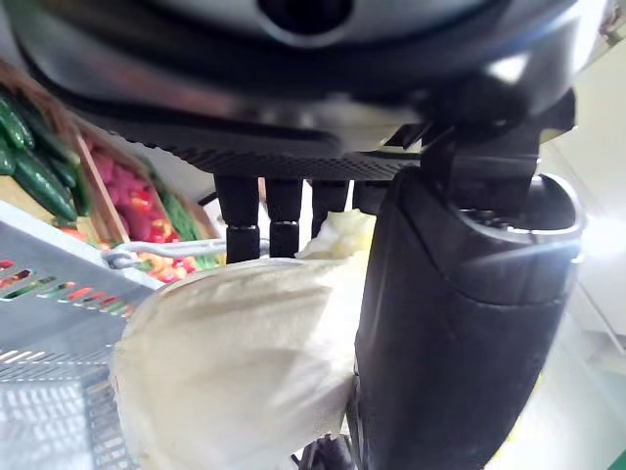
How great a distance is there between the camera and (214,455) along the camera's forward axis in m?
0.08

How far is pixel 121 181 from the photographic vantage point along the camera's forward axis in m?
0.92

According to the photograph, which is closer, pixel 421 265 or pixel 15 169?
pixel 421 265

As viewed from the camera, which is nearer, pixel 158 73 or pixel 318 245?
pixel 158 73

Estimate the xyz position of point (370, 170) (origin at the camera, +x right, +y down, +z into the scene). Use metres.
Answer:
(0.014, -0.026, 0.094)

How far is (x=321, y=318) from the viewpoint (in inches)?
3.58

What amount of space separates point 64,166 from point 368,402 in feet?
2.84

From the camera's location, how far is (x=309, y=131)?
52mm

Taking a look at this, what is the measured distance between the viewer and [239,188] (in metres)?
0.12

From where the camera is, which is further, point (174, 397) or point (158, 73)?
point (174, 397)

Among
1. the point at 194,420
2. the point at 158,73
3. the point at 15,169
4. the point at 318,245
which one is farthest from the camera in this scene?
the point at 15,169

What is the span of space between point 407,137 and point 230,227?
0.10 m

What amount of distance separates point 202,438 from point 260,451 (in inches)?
0.65

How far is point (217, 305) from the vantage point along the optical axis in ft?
0.30

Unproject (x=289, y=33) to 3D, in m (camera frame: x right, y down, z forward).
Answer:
(-0.005, -0.029, 0.039)

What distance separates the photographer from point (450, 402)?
52mm

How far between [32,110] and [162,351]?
0.93 meters

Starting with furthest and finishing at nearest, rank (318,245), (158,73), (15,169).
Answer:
(15,169), (318,245), (158,73)

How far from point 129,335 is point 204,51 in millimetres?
85

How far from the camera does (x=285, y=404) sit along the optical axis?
8.3 cm

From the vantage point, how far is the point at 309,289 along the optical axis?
96 mm

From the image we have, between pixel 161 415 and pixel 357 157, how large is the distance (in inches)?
3.58

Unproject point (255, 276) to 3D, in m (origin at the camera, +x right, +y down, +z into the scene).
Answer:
(-0.023, 0.009, 0.098)
